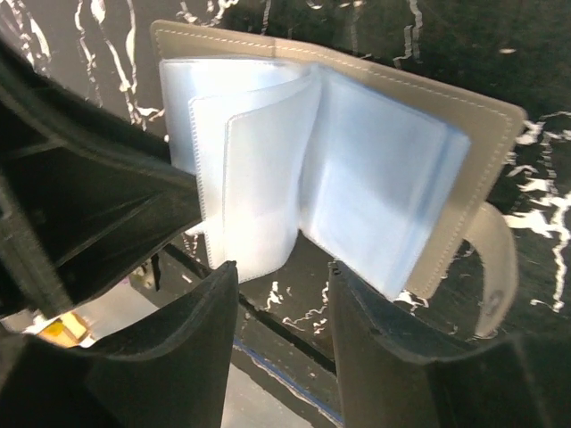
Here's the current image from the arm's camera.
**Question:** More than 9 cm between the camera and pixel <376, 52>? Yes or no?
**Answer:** Yes

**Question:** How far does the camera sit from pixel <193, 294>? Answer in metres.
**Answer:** 0.106

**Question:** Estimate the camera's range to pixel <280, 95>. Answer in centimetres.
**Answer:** 14.8

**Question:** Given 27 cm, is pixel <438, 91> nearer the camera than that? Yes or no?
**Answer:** Yes

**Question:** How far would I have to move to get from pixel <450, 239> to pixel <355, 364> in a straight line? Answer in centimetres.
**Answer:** 10.3

